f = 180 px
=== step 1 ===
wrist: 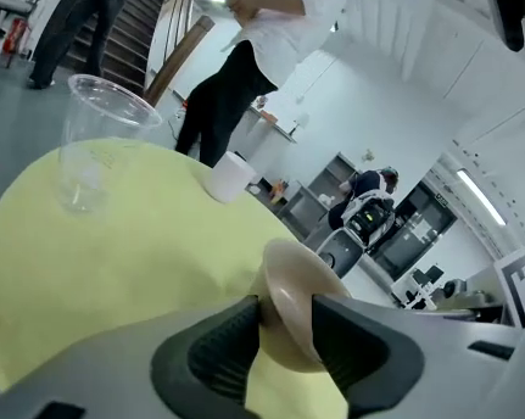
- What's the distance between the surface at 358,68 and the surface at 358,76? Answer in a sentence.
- The distance is about 13 cm.
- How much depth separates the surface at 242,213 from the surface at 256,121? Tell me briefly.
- Just about 188 cm.
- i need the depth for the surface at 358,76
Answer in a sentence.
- I'd estimate 188 cm.
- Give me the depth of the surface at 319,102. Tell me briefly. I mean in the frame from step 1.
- About 214 cm.
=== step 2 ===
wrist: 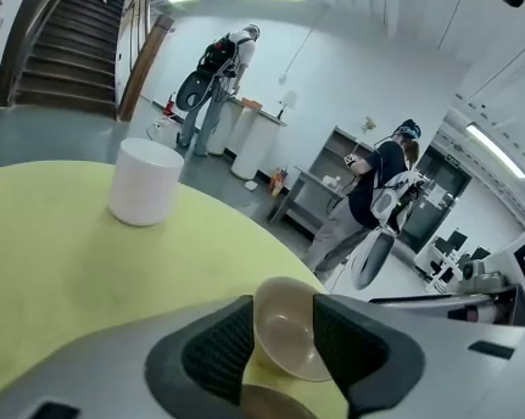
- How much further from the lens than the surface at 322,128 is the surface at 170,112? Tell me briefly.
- Roughly 108 cm.
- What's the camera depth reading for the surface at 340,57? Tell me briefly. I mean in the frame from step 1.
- 198 cm from the camera.
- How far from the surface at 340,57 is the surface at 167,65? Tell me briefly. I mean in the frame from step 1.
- Roughly 224 cm.
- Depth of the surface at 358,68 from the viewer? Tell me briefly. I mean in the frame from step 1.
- About 187 cm from the camera.
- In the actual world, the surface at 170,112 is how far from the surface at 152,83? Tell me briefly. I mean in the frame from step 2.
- Straight line: 138 cm.
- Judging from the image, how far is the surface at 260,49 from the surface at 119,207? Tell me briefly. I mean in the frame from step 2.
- About 294 cm, straight-line.
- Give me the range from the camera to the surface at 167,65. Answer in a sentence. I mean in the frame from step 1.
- It's about 166 cm away.
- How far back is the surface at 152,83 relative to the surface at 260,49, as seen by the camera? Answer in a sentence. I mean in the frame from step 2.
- That's about 123 cm.
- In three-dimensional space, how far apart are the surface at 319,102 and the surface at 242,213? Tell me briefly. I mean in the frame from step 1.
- Around 236 cm, point to point.
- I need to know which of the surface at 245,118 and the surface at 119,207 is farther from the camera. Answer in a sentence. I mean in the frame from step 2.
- The farther one is the surface at 245,118.
